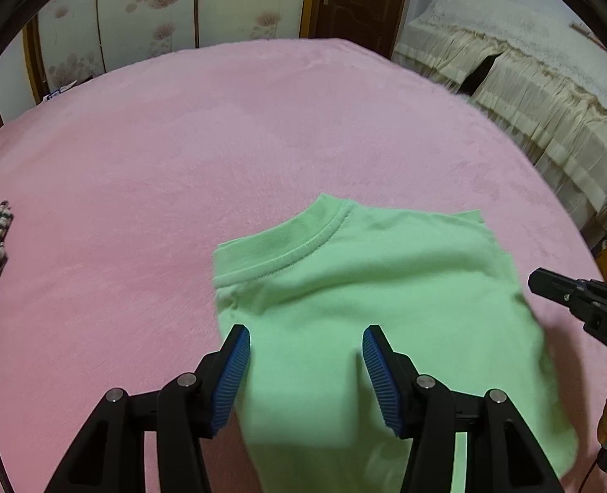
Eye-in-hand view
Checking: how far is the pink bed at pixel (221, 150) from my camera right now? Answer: 24.8 centimetres
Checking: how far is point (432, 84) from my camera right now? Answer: 53.6 centimetres
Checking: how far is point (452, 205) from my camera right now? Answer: 22.4 centimetres
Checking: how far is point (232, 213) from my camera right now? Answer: 19.3 centimetres
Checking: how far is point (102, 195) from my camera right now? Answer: 20.4 centimetres
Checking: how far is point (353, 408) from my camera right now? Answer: 11.3 centimetres
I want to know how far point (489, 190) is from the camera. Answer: 25.3 centimetres
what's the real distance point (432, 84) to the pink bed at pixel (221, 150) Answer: 62.5 centimetres
